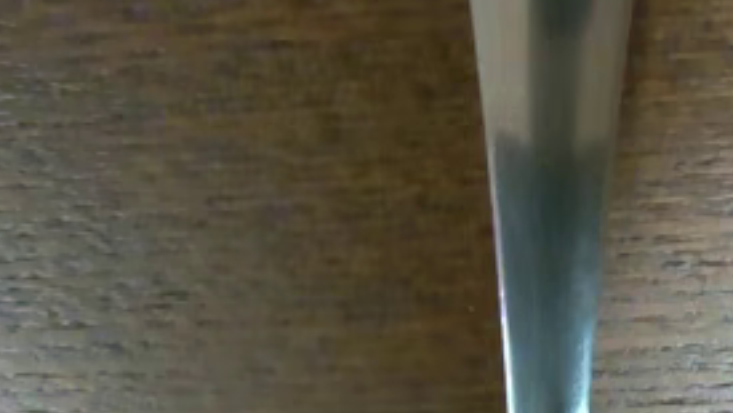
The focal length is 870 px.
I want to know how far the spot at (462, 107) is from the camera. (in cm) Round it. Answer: 7cm
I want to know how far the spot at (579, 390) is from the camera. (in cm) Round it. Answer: 8cm
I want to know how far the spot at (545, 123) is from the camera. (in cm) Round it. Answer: 7cm
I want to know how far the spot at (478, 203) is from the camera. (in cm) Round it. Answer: 8cm
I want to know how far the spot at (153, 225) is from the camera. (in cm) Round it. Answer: 9cm
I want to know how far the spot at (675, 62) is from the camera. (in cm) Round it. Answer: 7cm
